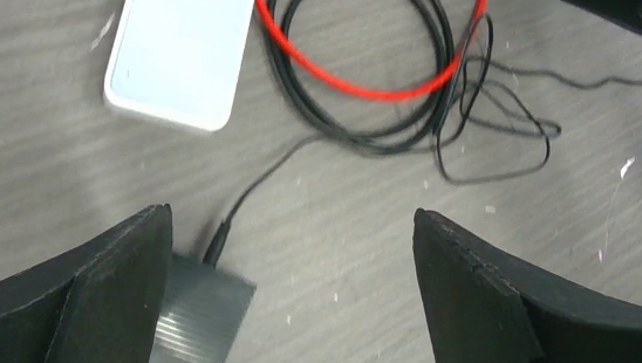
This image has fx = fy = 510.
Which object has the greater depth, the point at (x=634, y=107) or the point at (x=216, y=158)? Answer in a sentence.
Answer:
Of the point at (x=634, y=107) and the point at (x=216, y=158), the camera is farther from the point at (x=634, y=107).
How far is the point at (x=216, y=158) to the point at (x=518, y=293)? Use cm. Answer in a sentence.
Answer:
The point at (x=216, y=158) and the point at (x=518, y=293) sit about 24.0 cm from each other.
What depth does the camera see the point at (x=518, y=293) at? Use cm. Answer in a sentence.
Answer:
From the lens, the point at (x=518, y=293) is about 8.3 cm away.
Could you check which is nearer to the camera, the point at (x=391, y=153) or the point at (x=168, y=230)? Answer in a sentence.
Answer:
Between the point at (x=391, y=153) and the point at (x=168, y=230), the lens is nearest to the point at (x=168, y=230).
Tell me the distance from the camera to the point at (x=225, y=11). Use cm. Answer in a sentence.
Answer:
The depth of the point at (x=225, y=11) is 28.7 cm.
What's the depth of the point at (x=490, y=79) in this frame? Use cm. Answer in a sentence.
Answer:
The z-distance from the camera to the point at (x=490, y=79) is 40.1 cm.
